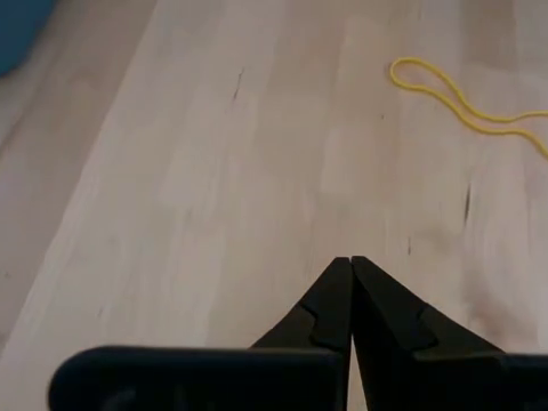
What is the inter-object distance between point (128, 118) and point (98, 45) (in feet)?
0.212

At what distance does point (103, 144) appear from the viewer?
9.27 inches

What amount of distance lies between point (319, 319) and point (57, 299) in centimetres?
18.2

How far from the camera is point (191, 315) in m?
0.200

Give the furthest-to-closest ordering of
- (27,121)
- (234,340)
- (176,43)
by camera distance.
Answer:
(176,43) > (27,121) > (234,340)

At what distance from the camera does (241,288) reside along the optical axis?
20.6 centimetres

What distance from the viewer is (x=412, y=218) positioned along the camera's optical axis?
8.94 inches

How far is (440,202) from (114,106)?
0.719 ft

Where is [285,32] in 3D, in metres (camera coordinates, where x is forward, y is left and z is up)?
(0.278, -0.009, 0.130)

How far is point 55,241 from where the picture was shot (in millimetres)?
212

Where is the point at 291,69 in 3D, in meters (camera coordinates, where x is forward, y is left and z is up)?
(0.266, -0.013, 0.098)

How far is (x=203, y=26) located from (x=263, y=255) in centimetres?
17.7

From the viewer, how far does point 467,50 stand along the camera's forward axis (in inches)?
11.16

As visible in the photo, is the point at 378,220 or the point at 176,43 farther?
the point at 176,43

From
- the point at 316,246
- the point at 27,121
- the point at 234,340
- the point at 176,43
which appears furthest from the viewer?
the point at 176,43

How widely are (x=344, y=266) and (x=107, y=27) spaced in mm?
262

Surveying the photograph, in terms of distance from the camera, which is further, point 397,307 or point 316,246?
point 316,246

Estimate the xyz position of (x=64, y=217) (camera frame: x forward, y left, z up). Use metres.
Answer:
(0.217, 0.117, -0.007)

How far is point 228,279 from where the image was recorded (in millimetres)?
208

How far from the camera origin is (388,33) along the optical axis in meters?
0.285

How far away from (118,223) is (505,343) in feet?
0.762

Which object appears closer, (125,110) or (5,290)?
(5,290)

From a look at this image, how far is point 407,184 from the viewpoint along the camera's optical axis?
23.6cm
